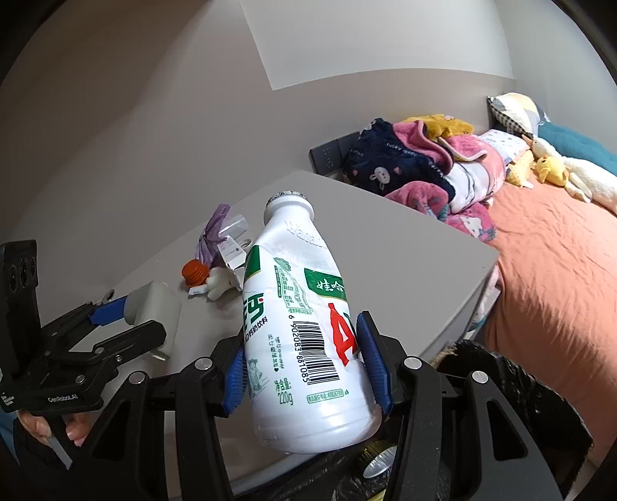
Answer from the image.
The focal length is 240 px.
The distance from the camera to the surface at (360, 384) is 3.2 inches.
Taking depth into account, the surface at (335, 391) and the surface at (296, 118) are 22.8 inches apart.
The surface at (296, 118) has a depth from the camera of 19.8 inches.
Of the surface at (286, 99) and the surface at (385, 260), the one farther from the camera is the surface at (286, 99).
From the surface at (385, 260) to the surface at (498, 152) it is 32.0 inches.
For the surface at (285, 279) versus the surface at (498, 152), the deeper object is the surface at (498, 152).
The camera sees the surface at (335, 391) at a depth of 2.9 inches.
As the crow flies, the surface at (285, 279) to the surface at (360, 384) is 2.1 inches.
